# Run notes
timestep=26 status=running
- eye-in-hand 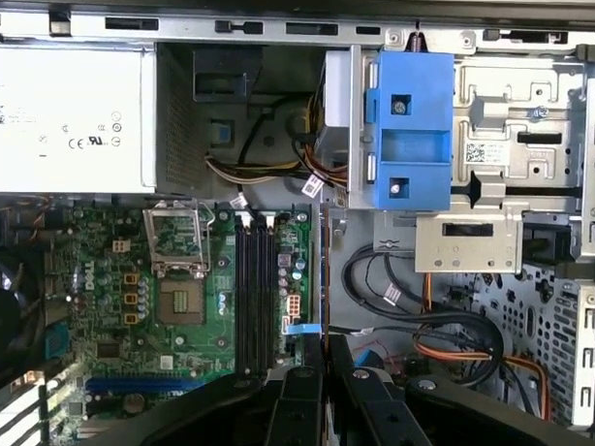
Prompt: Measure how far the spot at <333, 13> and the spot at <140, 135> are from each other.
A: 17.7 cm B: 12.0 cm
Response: B

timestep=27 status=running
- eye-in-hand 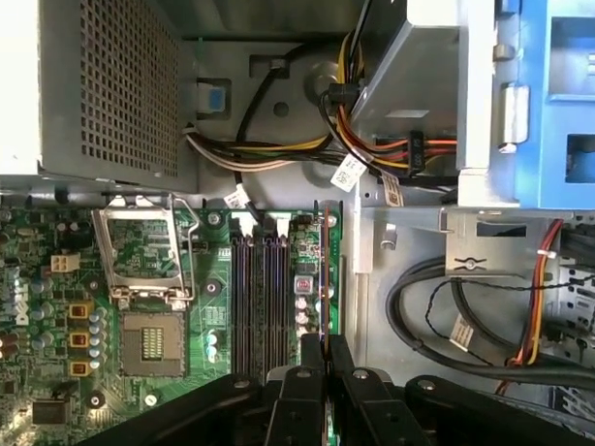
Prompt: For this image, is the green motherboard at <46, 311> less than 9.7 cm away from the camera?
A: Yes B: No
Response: B

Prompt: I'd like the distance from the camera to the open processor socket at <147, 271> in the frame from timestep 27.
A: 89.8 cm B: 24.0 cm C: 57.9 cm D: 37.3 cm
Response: B

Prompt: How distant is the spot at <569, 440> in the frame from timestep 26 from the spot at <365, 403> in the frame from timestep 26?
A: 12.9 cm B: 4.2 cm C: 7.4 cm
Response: B

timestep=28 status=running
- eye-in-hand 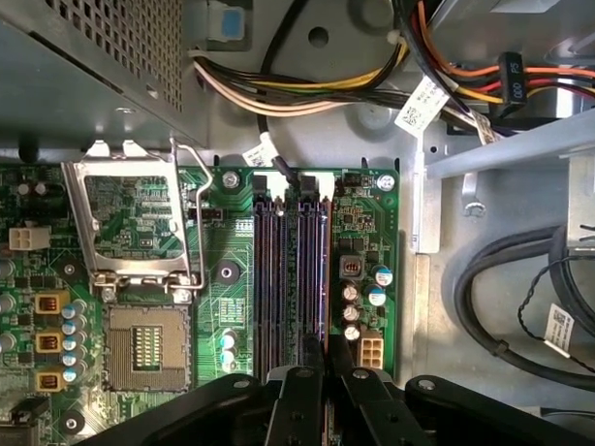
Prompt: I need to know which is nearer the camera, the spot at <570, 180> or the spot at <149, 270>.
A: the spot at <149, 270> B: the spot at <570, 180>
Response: B

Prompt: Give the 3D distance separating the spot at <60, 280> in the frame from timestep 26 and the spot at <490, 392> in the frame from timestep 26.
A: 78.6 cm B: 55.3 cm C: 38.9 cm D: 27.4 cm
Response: C

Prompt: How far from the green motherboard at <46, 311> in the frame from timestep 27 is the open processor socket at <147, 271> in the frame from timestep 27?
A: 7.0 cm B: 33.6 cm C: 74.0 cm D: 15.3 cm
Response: A

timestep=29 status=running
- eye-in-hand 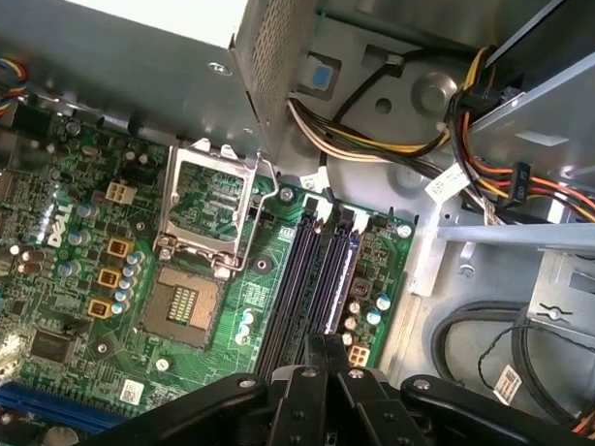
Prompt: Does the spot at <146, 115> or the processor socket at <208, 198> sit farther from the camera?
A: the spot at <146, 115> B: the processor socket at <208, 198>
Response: B

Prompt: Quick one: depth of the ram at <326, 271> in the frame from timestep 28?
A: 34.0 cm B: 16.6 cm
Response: B

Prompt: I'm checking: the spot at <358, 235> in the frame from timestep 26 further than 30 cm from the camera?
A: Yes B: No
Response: A

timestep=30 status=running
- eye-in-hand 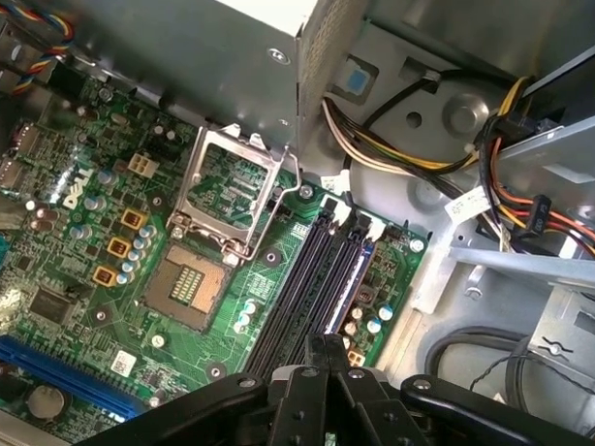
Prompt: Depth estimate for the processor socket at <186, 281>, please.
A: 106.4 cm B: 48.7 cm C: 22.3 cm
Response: C

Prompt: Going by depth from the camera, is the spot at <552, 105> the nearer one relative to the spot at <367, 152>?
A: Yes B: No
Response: A

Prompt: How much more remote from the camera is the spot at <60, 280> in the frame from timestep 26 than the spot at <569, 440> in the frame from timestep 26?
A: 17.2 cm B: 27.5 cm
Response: B

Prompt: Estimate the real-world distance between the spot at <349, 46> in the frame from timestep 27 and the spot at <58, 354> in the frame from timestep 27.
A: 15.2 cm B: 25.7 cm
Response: B

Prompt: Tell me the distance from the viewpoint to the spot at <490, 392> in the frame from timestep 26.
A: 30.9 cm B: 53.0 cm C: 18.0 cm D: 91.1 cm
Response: A

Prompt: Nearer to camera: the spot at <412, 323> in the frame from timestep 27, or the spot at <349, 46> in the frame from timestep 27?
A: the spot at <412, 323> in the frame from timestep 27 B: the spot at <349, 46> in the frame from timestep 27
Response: B

